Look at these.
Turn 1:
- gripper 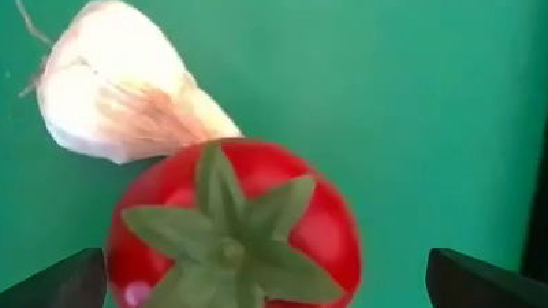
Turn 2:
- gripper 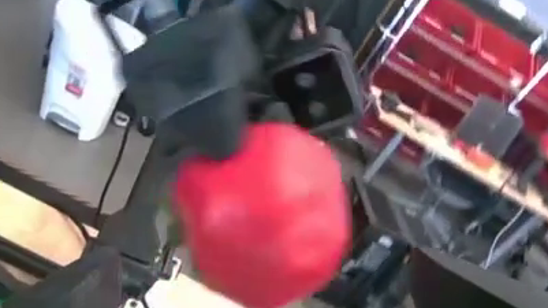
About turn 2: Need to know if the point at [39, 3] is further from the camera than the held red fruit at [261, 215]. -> yes
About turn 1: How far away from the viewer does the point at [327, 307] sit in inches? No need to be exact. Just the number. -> 4
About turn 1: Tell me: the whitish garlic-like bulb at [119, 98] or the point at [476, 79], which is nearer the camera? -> whitish garlic-like bulb at [119, 98]
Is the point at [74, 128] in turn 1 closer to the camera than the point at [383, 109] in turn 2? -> yes
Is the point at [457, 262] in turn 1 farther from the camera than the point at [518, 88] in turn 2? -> no
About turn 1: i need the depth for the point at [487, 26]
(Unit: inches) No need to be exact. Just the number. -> 7
